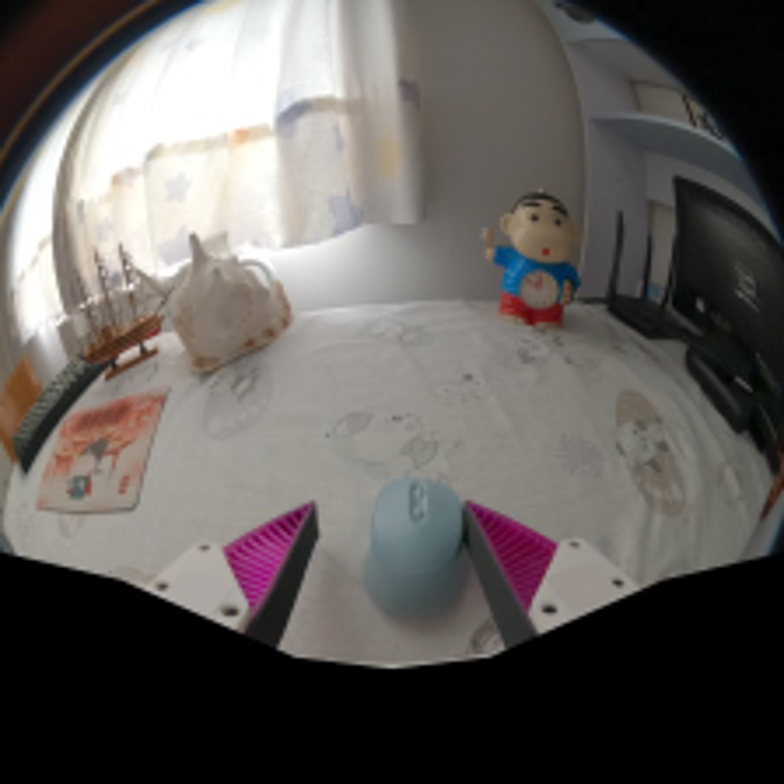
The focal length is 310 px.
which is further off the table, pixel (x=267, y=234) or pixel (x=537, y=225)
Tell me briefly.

The one that's higher is pixel (x=537, y=225).

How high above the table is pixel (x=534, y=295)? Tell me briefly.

Pixel (x=534, y=295) is 0.053 m above the table.

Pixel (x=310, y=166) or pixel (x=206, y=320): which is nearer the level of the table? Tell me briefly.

Of pixel (x=310, y=166) and pixel (x=206, y=320), pixel (x=206, y=320) is lower.

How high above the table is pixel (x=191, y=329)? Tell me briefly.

Pixel (x=191, y=329) is 0.059 m above the table.

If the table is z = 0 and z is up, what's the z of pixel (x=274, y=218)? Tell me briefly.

Measured up from the table, pixel (x=274, y=218) is at 0.164 m.

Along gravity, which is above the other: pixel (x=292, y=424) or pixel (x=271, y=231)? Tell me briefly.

The one that's higher is pixel (x=271, y=231).

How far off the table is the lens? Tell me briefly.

The camera is 0.200 m above the table.

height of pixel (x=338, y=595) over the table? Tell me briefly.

Relative to the table, the height of pixel (x=338, y=595) is 0.000 m.

